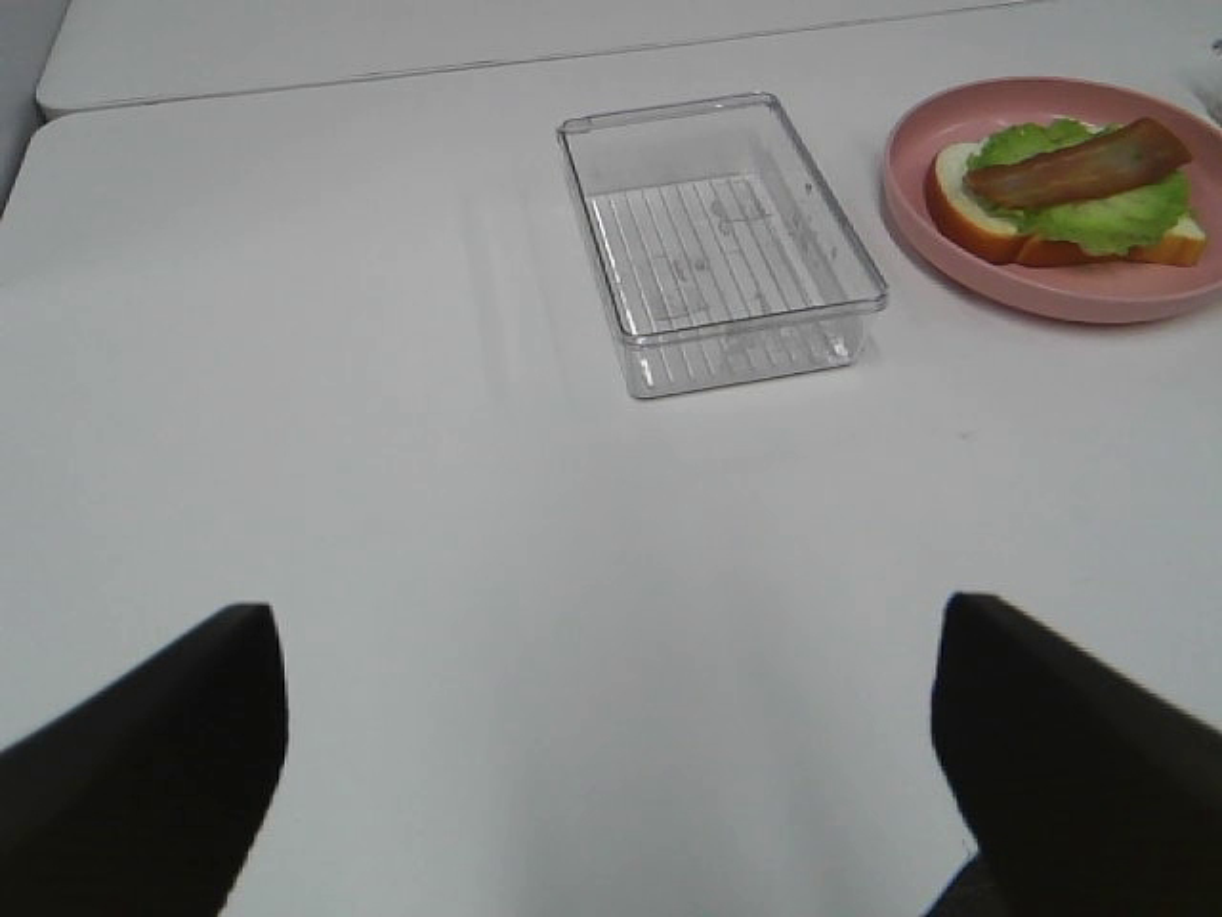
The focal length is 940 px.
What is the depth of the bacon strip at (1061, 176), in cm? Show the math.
Actual size ≈ 11.8 cm
Edges: (987, 200), (1178, 140)
Size in pixels = sqrt((1178 - 987)^2 + (200 - 140)^2) = 200 px
Depth = focal length * actual size / size in pixels = 940 * 11.8 / 200 = 55.5 cm
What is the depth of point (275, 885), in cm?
33.0
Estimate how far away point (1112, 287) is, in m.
0.514
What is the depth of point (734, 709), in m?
0.369
